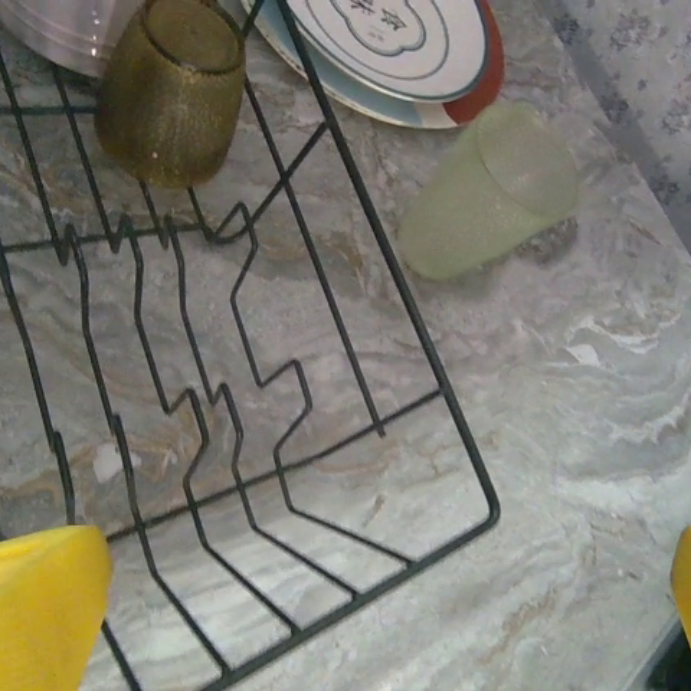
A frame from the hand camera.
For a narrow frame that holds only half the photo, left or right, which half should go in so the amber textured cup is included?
left
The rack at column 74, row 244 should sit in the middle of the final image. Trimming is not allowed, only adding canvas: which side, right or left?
left
